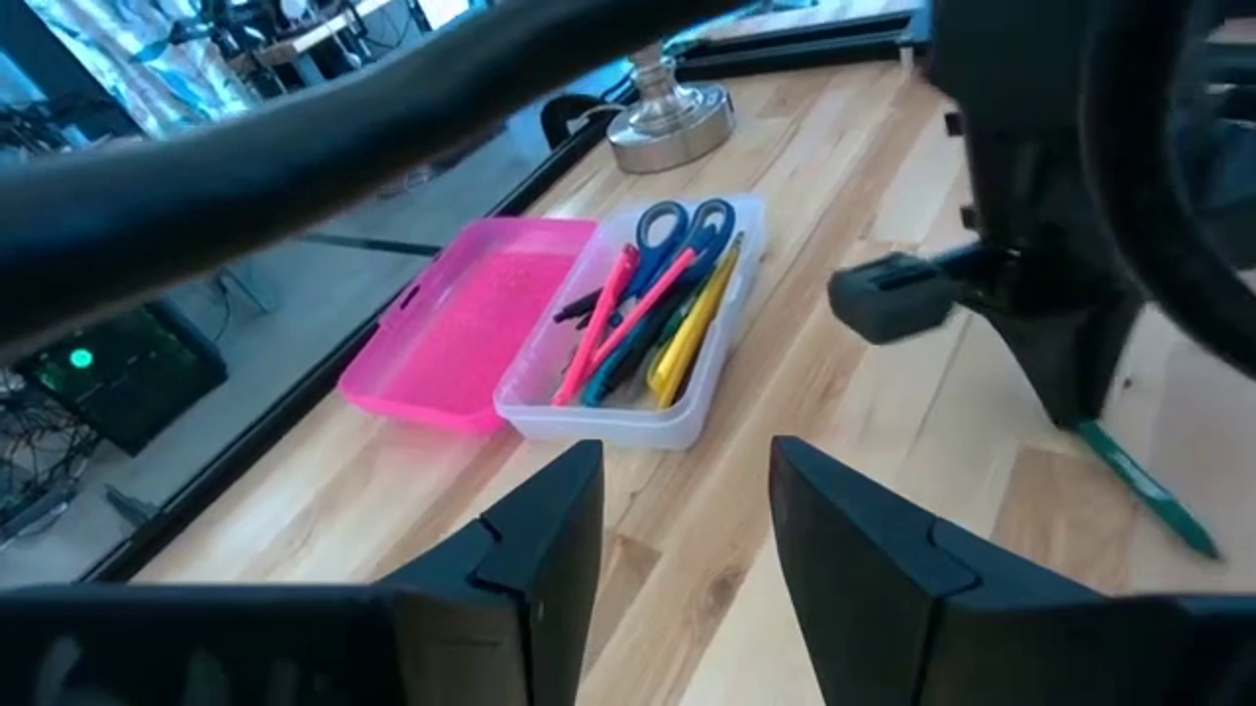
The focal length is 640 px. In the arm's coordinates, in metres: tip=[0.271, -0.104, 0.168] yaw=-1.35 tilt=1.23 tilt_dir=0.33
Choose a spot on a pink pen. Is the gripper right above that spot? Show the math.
Pink pen: at (625, 263)
Spot straight below the gripper: below the image
Gap right in the image ~ -0.062 m
Gap up in the image ~ 0.315 m
Image right, in the arm's axes = (cos(yaw), sin(yaw)) = (cos(-1.35), sin(-1.35)) = (0.219, -0.976)
Image up, in the arm's axes = (-sin(yaw), cos(yaw)) = (0.976, 0.219)
Move = gap right * image right + gap up * image up = -0.062 * (0.219, -0.976) + 0.315 * (0.976, 0.219) = (0.294, 0.129) m
Target = tip + move = (0.271, -0.104) + (0.294, 0.129) = (0.565, 0.025) m
Distance to move = sqrt(0.294**2 + 0.129**2) = 0.321 m
Lined up (within 0.02 m)? 0.321 >= 0.02, so no
